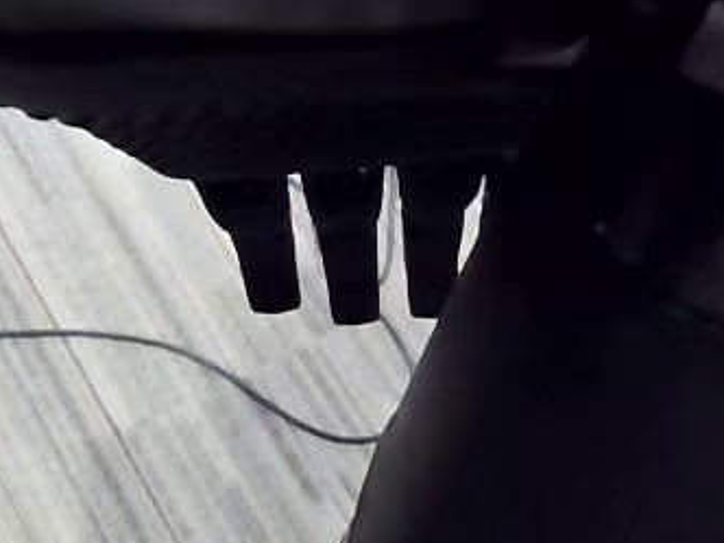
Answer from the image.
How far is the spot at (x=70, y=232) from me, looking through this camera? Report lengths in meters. 0.72
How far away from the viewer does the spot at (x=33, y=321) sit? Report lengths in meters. 0.66
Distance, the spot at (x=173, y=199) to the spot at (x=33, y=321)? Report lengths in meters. 0.20
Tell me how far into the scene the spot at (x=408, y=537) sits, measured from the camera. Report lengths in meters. 0.08
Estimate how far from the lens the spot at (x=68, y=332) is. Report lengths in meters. 0.66
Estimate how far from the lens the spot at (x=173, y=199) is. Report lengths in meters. 0.77
